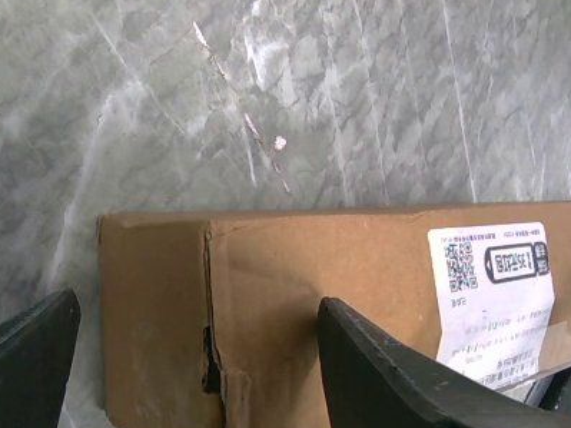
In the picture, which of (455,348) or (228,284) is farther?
(455,348)

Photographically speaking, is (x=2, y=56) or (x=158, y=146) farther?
(x=158, y=146)

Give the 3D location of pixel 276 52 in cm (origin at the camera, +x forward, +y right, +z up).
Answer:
(24.4, -0.4, 6.9)

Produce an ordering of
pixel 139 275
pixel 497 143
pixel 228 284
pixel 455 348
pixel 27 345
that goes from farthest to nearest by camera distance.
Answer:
pixel 497 143 > pixel 455 348 > pixel 139 275 > pixel 228 284 > pixel 27 345

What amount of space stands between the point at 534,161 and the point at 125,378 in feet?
1.052

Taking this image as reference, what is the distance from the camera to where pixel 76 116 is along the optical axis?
0.602ft

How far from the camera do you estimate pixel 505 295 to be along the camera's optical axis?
0.215 m

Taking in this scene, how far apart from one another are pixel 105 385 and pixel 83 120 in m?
0.092

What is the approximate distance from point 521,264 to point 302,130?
0.340 feet

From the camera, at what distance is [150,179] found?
202 mm

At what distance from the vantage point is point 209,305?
134 mm

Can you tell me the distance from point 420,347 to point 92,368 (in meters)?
0.109

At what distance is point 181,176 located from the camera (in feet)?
0.691

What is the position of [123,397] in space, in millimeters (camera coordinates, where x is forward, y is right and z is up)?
(175, -53, -60)

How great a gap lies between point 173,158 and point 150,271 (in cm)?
6.4

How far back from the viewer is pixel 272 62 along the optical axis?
0.793 ft

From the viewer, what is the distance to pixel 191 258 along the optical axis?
14.0 cm

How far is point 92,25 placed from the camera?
0.188m

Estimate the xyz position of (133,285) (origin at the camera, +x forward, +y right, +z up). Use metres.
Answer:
(0.167, -0.046, -0.022)

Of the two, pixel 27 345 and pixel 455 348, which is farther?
pixel 455 348

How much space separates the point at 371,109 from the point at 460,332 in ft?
0.423

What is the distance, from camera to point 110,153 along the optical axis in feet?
0.629

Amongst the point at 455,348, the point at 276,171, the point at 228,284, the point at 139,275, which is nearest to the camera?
the point at 228,284
